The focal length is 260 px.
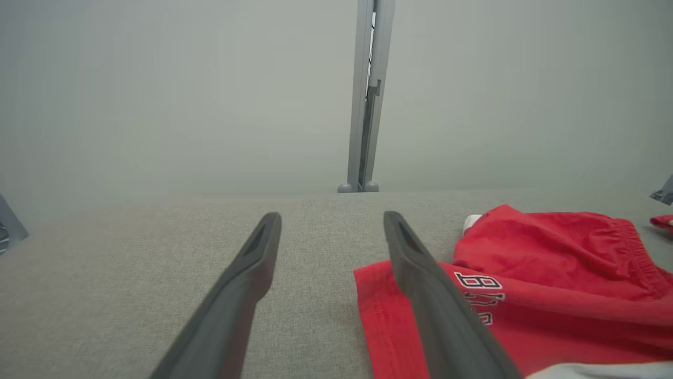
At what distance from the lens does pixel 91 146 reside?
23.33 inches

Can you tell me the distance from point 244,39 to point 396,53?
1.067 ft

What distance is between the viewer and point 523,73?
1.978 ft

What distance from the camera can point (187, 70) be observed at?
536mm

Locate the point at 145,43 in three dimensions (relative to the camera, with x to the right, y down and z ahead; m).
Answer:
(-0.391, -0.322, 0.503)

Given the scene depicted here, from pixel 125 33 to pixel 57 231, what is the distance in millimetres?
422

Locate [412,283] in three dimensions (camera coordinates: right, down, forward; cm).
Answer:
(2.2, 2.5, 7.7)

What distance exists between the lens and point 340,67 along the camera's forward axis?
0.563 metres

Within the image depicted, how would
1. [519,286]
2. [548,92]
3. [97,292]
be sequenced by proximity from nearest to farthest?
[519,286], [97,292], [548,92]

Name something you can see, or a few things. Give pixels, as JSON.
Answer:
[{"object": "garment", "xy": [552, 283]}]

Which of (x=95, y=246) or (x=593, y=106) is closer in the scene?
(x=95, y=246)

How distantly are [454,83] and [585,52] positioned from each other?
1.085 feet

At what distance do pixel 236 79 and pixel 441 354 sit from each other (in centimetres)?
62.9

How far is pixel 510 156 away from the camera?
2.334 ft

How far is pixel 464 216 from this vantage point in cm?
35.2

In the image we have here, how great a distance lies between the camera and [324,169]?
0.678 meters

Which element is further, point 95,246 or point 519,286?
point 95,246

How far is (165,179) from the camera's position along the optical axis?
2.138ft
